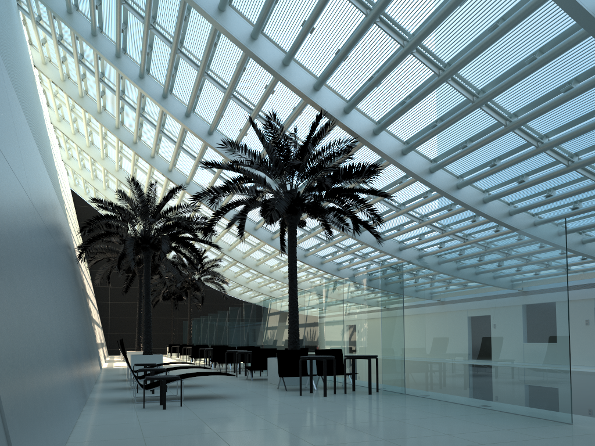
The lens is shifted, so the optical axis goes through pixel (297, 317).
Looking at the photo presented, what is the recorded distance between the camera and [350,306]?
491 inches

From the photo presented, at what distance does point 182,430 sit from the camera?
6.20 m

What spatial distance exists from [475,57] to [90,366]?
11.2 meters

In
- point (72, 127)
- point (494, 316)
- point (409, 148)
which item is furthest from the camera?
point (72, 127)

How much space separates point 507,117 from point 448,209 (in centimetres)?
505

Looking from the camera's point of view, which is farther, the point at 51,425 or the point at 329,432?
the point at 329,432

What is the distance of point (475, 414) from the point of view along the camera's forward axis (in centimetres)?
729

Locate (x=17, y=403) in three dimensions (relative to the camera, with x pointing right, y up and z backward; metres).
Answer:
(-1.95, -0.60, -3.52)

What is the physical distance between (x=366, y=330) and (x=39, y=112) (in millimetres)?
13381

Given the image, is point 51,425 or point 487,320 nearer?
point 51,425

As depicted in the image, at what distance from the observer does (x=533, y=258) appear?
7.03 meters

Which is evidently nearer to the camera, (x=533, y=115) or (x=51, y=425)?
(x=51, y=425)

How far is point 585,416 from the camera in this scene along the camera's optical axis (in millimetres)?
7396

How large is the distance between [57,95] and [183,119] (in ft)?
39.1

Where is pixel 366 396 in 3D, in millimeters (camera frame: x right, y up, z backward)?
(1329, -1527, -9697)

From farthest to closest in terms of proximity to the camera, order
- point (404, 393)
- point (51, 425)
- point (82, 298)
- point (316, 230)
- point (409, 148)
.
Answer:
1. point (316, 230)
2. point (82, 298)
3. point (409, 148)
4. point (404, 393)
5. point (51, 425)

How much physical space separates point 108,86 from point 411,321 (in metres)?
16.7

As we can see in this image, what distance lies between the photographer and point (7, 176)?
5.68 metres

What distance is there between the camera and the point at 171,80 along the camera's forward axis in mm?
17095

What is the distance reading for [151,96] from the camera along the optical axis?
17.4 metres

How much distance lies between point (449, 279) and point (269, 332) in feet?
33.0

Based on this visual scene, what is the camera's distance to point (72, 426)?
20.8 feet

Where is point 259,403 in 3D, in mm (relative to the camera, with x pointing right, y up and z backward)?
(-664, -1503, -8841)
